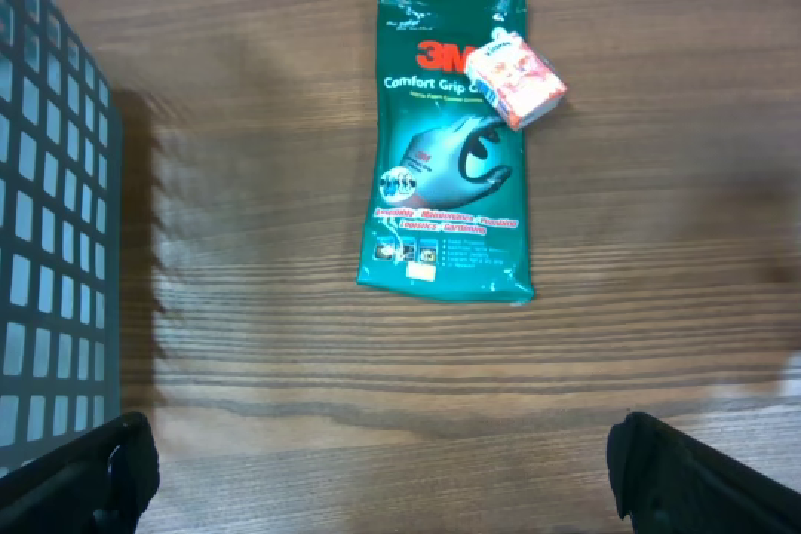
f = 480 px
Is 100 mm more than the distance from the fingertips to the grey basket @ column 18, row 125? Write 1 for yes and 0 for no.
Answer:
0
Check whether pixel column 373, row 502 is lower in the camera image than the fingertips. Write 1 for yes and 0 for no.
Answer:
1
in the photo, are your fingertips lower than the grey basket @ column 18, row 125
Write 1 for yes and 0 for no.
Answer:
1
